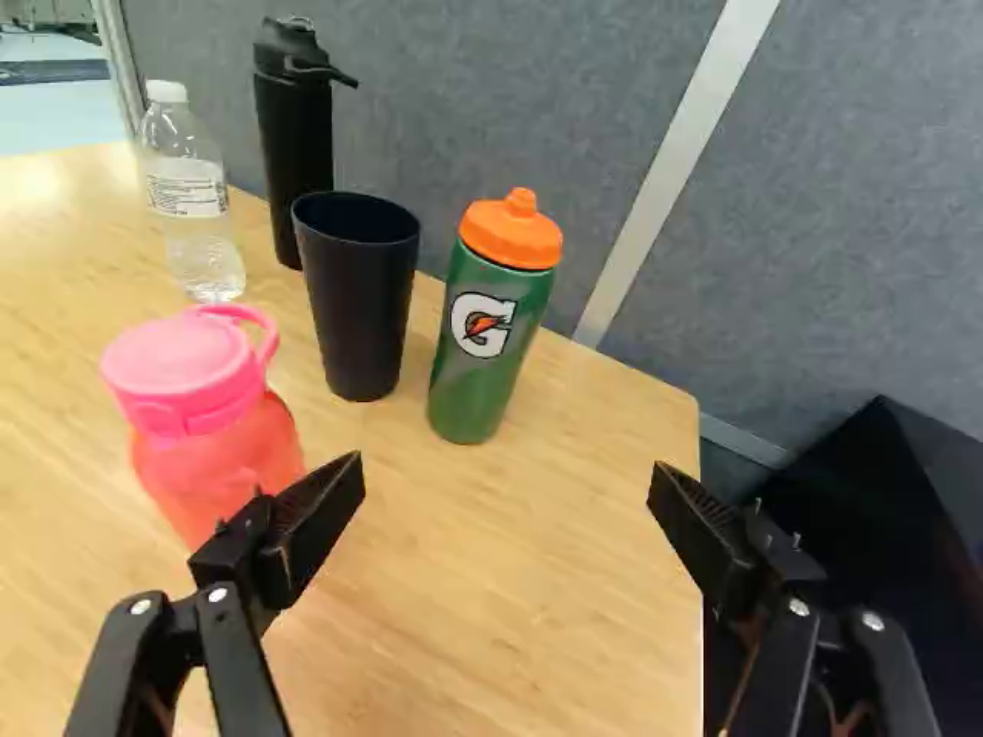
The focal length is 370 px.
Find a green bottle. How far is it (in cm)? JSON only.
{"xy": [507, 249], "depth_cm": 23.3}
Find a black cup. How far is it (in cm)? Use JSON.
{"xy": [370, 290], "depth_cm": 27.8}
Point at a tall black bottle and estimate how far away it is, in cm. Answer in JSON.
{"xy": [304, 172], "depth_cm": 41.9}
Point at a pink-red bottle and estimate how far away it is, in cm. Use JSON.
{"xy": [186, 375], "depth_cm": 14.0}
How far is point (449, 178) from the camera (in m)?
0.509
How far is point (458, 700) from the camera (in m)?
0.230
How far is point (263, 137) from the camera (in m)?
0.398
